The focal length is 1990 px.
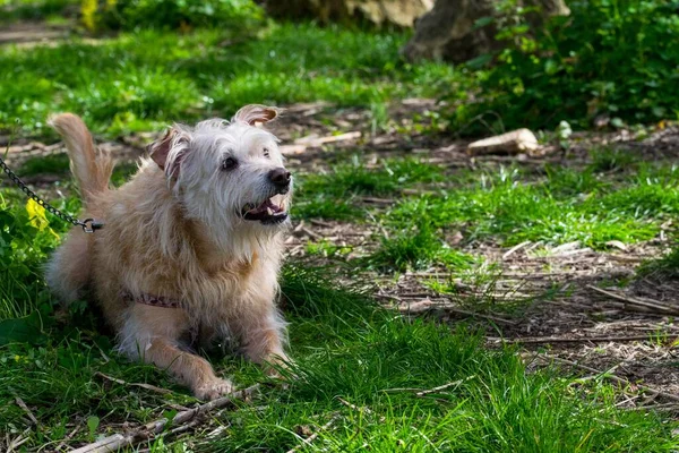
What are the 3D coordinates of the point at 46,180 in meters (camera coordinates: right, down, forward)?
(-2.09, -0.33, 14.21)

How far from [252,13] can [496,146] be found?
12226 millimetres

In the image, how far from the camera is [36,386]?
750 cm

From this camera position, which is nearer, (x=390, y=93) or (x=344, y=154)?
(x=344, y=154)

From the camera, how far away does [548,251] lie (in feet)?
36.0

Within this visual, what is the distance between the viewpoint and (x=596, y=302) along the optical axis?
9.42 metres

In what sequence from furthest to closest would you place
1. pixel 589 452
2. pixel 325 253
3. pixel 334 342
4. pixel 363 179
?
pixel 363 179 → pixel 325 253 → pixel 334 342 → pixel 589 452

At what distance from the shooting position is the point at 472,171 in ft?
45.5

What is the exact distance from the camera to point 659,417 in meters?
6.65

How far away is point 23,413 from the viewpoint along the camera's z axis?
7.18m

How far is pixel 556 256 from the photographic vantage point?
10872 millimetres

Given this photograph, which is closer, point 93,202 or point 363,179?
point 93,202

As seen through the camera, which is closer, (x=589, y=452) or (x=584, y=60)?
(x=589, y=452)

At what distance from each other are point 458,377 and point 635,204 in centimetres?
475

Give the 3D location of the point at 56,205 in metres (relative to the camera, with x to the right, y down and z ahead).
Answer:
(-1.74, -0.13, 12.23)

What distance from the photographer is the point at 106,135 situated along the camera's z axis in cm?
1648

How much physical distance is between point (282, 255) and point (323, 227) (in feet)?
8.75

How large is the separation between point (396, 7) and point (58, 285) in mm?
16446

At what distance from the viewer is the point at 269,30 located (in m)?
25.1

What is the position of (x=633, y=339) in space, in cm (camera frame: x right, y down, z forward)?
(124, 47, 836)

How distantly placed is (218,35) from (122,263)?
52.7 ft

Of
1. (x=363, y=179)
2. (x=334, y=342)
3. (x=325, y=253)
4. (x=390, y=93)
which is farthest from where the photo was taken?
(x=390, y=93)

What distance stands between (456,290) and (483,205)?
224 cm
